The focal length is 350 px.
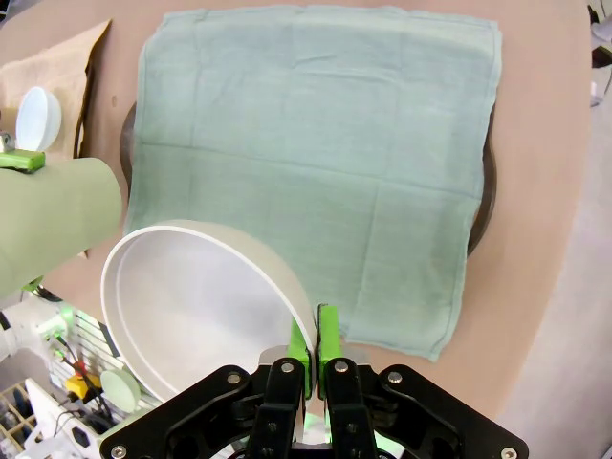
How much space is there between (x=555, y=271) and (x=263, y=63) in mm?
382

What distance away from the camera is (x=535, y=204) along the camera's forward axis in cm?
29.7

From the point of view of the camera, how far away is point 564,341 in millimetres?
1094

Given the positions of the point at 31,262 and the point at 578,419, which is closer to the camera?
the point at 31,262

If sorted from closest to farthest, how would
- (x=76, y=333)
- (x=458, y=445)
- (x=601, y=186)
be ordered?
(x=458, y=445) < (x=76, y=333) < (x=601, y=186)

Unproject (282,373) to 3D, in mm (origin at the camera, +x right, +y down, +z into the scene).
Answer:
(-9, 43, 102)

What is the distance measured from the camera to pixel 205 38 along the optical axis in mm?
343

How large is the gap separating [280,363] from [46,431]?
141.4 cm

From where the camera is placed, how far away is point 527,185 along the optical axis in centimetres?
29.7

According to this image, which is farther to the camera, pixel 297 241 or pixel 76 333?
pixel 76 333

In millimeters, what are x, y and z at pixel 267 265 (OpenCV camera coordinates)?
(-15, 10, 123)

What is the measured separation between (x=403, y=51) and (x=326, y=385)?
0.305 metres

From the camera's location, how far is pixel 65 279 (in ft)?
1.688

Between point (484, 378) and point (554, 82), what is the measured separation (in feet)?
1.086

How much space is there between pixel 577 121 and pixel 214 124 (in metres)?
0.394

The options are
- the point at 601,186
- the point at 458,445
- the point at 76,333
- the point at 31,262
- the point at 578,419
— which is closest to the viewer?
the point at 458,445

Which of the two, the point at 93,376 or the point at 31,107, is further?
the point at 93,376

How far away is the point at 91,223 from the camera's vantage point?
0.668 feet

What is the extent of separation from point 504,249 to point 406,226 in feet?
0.346

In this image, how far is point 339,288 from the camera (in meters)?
0.363

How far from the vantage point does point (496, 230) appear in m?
0.314

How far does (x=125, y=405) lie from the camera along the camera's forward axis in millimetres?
669

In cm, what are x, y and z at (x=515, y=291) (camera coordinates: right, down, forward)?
(21.5, 5.7, 31.8)
